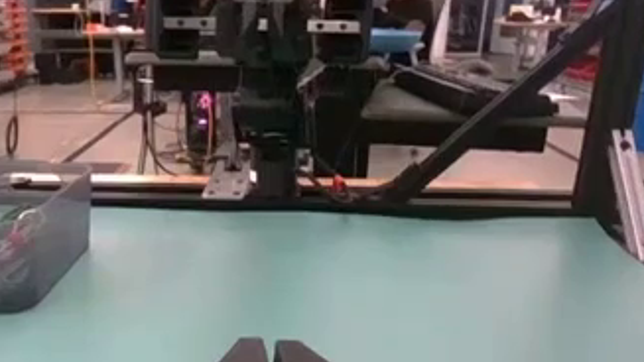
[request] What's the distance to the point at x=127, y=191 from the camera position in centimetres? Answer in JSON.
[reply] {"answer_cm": 82.5}
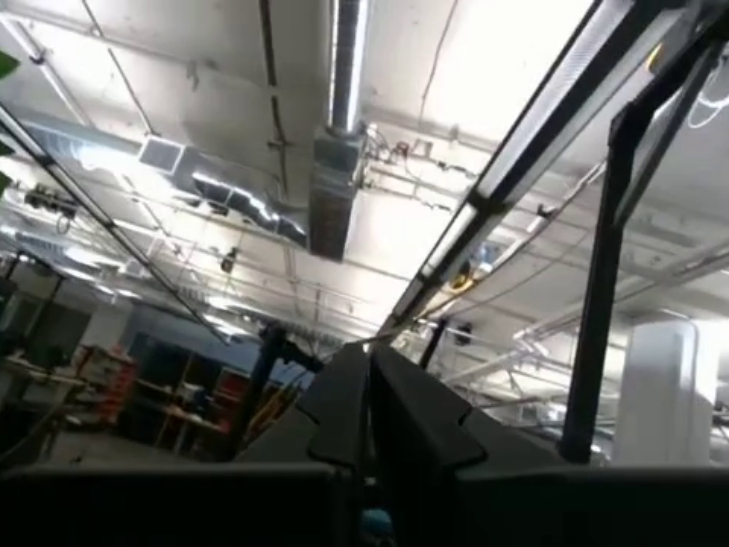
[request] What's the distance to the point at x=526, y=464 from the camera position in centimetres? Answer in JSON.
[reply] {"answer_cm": 5.8}
